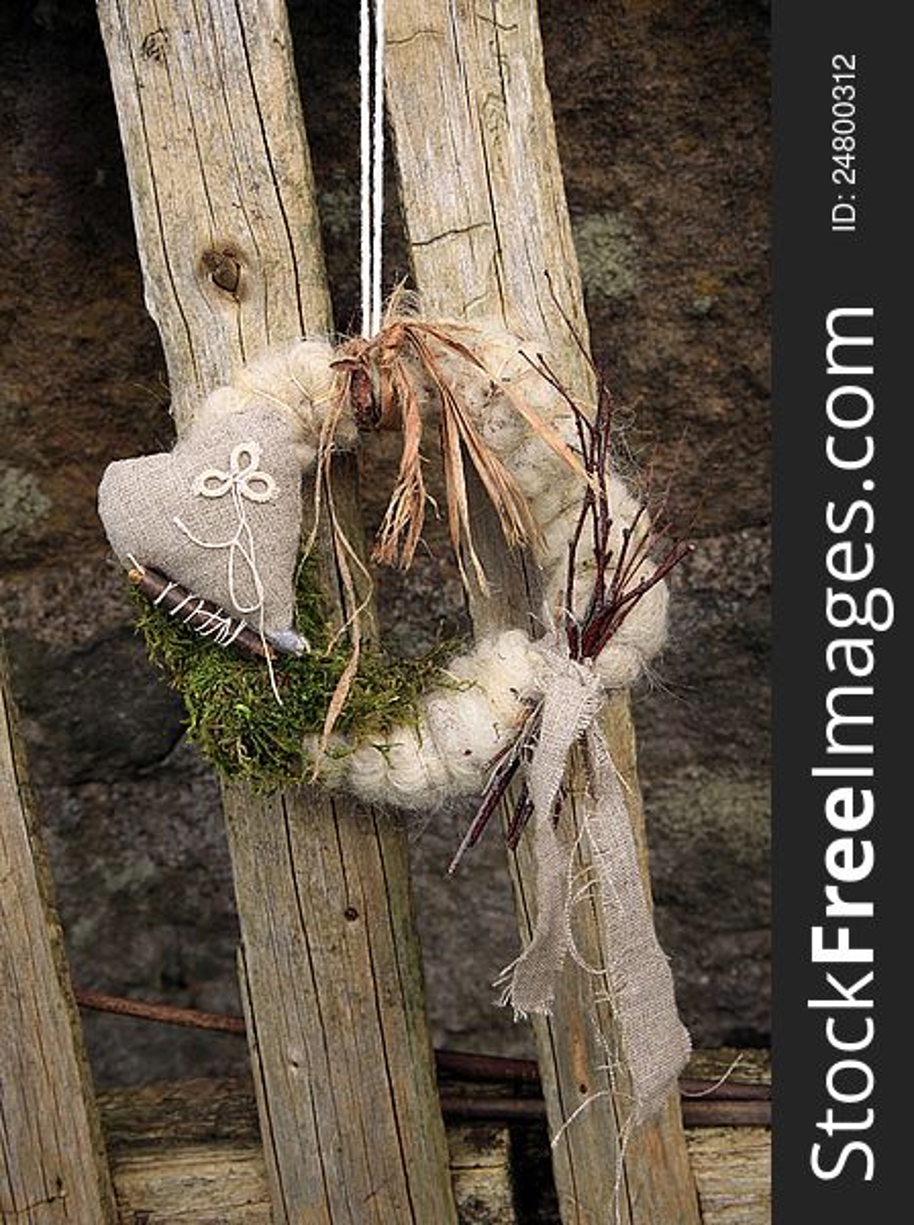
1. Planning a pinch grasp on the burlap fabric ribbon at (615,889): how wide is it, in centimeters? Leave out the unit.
4.6
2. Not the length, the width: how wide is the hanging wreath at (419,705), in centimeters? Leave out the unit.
21.0
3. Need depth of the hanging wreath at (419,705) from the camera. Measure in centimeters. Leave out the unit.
102.9
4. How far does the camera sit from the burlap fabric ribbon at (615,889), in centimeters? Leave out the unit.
104.4
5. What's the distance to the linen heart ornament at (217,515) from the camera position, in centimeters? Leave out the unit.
100.0
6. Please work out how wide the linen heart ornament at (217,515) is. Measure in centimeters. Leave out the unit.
8.8
